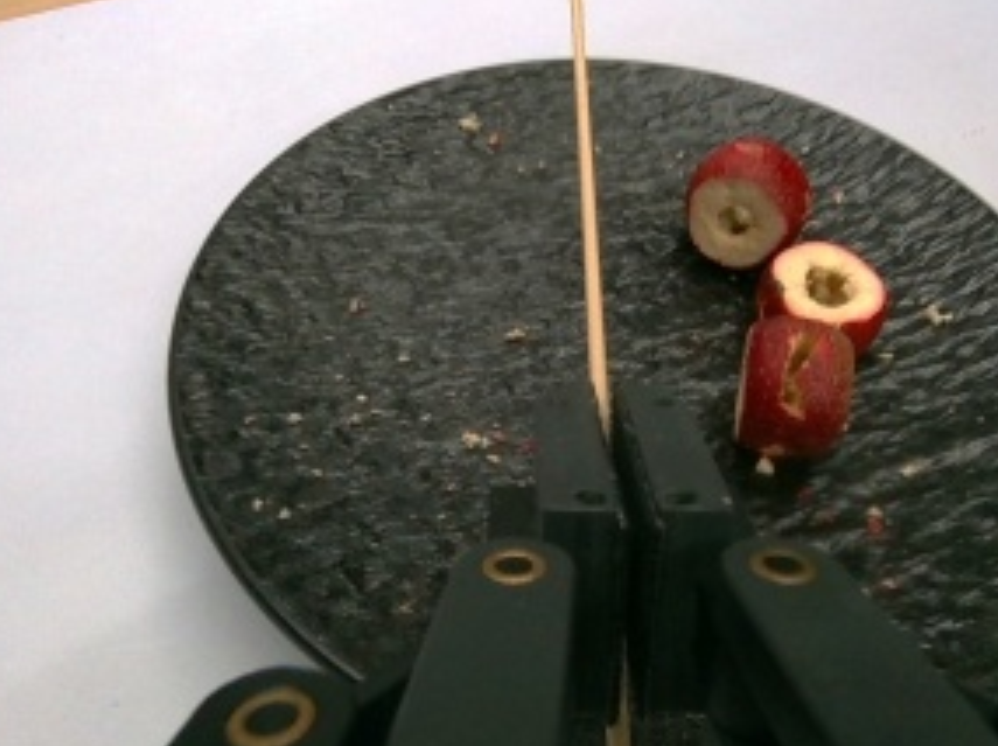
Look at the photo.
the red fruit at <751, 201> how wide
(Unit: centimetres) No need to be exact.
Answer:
3 centimetres, roughly.
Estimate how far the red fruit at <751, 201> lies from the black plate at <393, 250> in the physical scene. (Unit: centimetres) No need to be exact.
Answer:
roughly 9 centimetres
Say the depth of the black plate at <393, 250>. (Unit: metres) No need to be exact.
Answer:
Maybe 0.19 metres.
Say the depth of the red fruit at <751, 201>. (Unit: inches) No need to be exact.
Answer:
7 inches or so.
